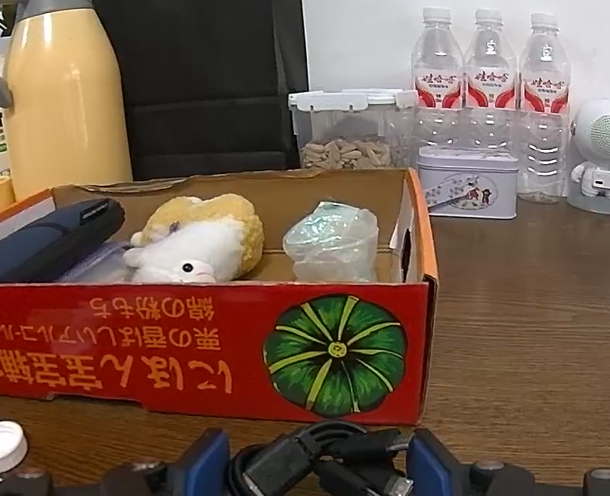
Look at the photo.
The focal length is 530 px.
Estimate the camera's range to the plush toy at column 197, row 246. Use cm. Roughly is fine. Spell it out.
Thirty-four centimetres

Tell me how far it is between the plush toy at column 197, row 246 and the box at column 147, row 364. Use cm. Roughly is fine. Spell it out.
Twelve centimetres

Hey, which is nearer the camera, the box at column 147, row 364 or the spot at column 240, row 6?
The box at column 147, row 364

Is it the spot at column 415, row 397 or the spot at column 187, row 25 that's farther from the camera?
The spot at column 187, row 25

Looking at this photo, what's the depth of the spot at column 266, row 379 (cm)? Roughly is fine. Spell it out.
Twenty-two centimetres

